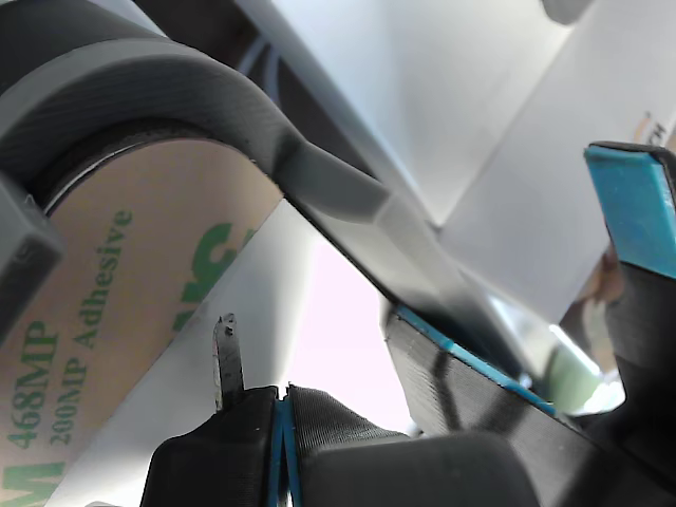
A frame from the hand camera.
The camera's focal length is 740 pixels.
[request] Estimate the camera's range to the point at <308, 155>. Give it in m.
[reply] It's roughly 0.121m from the lens.
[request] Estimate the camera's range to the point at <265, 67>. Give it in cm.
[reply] 24.3cm from the camera.
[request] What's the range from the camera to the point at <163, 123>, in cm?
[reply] The point at <163, 123> sits about 9.9cm away.
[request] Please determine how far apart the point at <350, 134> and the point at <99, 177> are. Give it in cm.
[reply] It comes to 20.5cm.
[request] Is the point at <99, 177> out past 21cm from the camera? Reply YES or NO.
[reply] NO
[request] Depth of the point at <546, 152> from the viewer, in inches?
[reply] About 13.2in from the camera.
